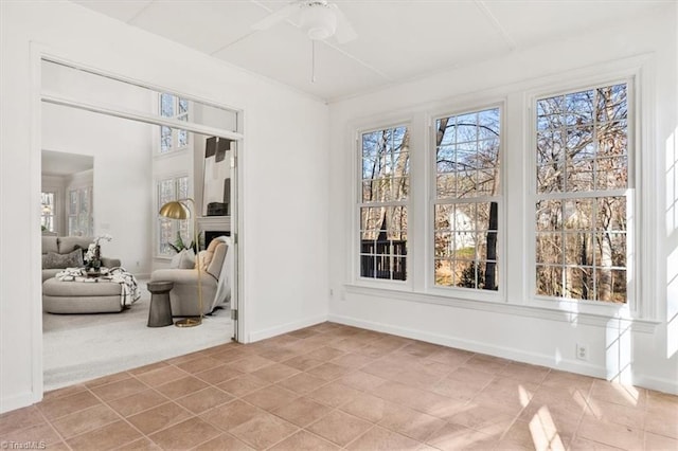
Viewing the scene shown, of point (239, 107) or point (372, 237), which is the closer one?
point (239, 107)

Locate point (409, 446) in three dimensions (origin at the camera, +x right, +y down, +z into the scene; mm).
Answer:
(389, 1219, 2066)

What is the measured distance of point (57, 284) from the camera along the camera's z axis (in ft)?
16.0

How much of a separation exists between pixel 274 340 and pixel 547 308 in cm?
268

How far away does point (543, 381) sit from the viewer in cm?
295

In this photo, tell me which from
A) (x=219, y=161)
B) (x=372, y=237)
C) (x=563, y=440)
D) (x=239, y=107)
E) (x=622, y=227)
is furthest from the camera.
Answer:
(x=219, y=161)

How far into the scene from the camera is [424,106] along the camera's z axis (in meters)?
4.05

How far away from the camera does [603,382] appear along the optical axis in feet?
9.57

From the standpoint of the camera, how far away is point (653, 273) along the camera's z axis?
9.18ft

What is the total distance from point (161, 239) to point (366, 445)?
6.10m

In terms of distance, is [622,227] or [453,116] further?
[453,116]

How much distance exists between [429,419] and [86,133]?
6583mm

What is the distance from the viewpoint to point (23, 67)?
8.23ft

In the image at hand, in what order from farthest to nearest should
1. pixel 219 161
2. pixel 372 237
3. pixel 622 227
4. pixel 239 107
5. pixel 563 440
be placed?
pixel 219 161 > pixel 372 237 > pixel 239 107 > pixel 622 227 > pixel 563 440

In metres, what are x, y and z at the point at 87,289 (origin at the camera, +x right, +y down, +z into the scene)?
(-3.30, 0.84, 4.91)

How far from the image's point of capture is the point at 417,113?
411cm

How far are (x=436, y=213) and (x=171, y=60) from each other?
9.67 ft

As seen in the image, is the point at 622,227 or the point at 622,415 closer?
the point at 622,415

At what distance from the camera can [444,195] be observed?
13.0 feet

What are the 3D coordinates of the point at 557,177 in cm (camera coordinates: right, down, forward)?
(193, -42, 329)

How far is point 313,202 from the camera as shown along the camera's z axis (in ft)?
15.5

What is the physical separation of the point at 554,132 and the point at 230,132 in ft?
10.1

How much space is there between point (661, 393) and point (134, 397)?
3810mm
